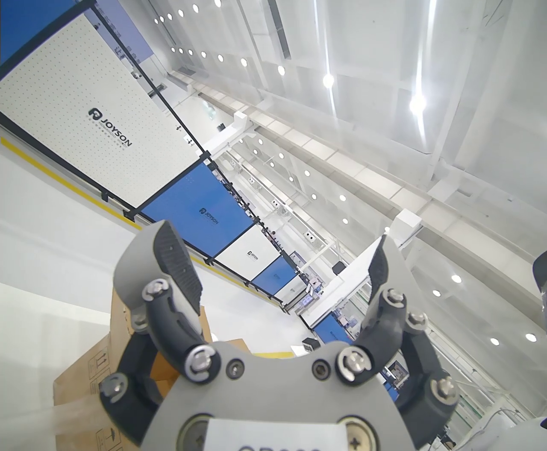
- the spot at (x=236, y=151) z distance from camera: 13.766 m
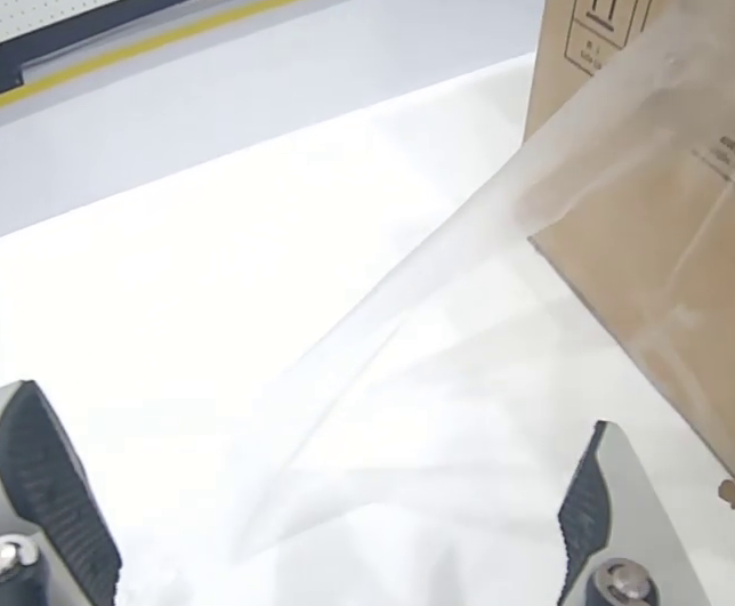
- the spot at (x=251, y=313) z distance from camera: 0.314 m
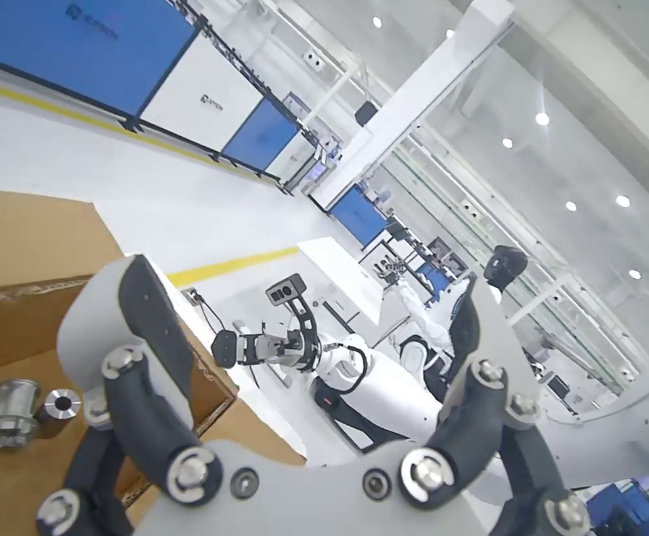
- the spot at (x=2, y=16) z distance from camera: 1.483 m
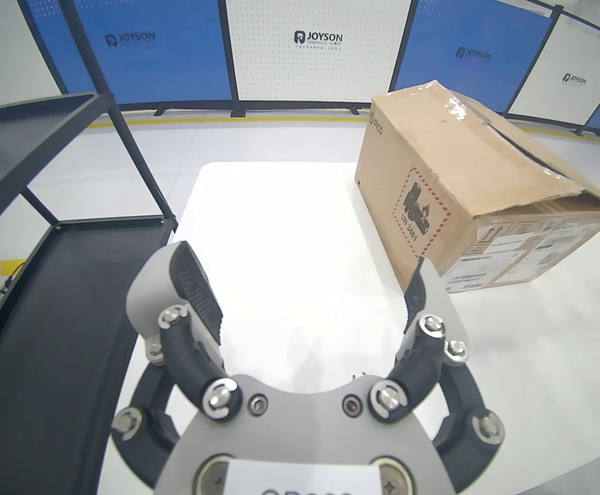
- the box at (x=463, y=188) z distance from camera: 0.220 m
